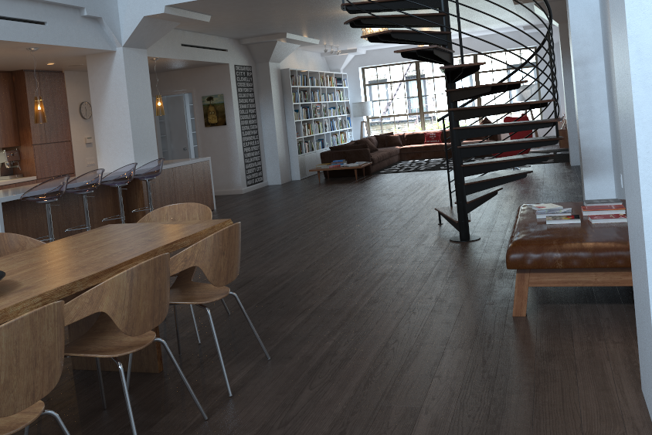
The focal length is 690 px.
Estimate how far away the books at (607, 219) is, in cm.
469.3
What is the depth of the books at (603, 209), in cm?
500.4
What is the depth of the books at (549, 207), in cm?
540.0
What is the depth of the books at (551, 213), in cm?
508.3
